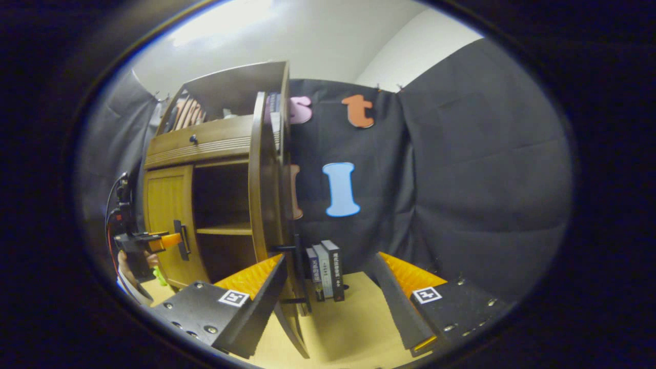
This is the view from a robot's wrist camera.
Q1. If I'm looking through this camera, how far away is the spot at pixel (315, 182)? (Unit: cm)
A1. approximately 81.7 cm

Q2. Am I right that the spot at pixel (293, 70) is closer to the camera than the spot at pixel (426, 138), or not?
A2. no

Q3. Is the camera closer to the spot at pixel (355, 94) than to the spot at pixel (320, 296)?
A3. no

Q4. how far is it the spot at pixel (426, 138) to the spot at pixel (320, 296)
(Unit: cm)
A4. approximately 104.2 cm

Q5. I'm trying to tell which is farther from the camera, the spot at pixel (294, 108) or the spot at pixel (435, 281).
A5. the spot at pixel (294, 108)

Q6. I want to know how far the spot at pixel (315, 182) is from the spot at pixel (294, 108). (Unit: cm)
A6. approximately 51.6 cm

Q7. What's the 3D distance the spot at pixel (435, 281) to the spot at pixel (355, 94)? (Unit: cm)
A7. approximately 116.0 cm

